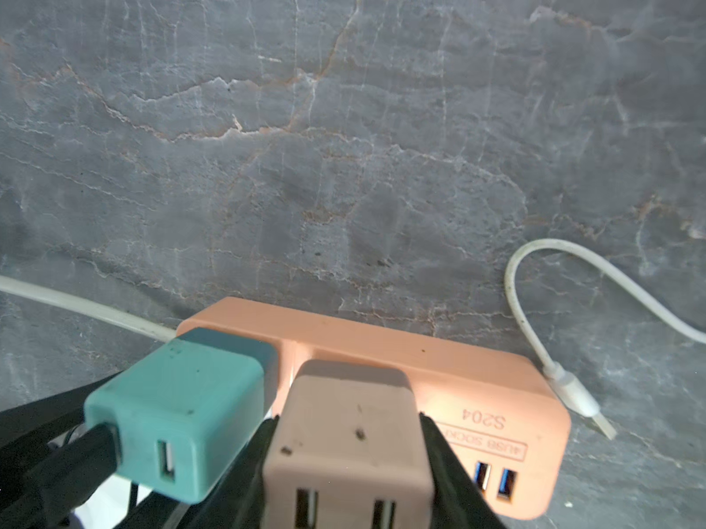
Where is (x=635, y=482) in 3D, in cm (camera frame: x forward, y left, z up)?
(13.2, -12.4, -8.9)

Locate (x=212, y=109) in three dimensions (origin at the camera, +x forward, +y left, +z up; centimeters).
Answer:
(14.1, 6.8, 6.9)

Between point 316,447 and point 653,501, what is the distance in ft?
0.539

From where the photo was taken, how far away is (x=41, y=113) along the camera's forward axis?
0.160m

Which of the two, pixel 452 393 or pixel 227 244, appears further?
pixel 227 244

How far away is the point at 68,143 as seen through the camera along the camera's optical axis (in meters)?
0.160

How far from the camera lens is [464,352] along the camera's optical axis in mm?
126

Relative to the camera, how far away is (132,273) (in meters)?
0.165

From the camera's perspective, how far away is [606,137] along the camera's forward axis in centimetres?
11.4

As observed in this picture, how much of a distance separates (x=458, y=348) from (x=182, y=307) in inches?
5.70

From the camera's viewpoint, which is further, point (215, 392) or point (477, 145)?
point (477, 145)

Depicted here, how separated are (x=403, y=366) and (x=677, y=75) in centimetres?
13.7

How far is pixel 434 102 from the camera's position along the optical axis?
123 millimetres

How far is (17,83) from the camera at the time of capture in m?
0.160

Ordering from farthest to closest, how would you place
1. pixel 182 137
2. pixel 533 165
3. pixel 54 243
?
pixel 54 243
pixel 182 137
pixel 533 165

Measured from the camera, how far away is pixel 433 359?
0.117 m

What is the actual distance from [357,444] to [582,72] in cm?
14.2

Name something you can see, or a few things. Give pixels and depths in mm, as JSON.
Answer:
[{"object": "beige plug", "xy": [344, 457], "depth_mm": 66}]
